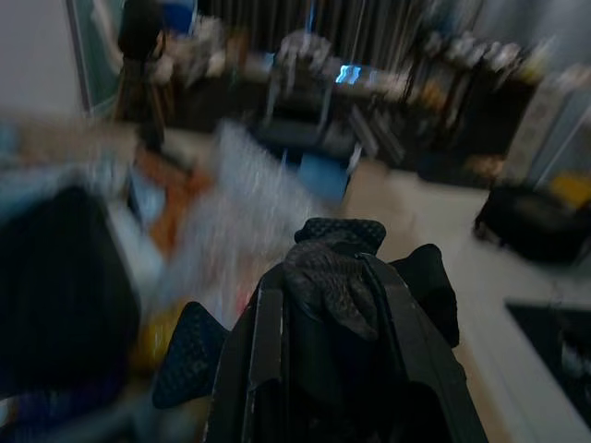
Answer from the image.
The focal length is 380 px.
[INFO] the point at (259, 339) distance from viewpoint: 7.1 centimeters.
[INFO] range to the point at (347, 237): 13.4 centimeters.
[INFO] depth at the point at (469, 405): 6.4 centimeters.
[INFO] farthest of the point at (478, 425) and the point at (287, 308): The point at (287, 308).
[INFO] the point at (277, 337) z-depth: 7.0 centimeters.
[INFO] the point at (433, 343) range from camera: 7.2 centimeters.
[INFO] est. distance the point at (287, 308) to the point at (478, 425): 4.0 centimeters.
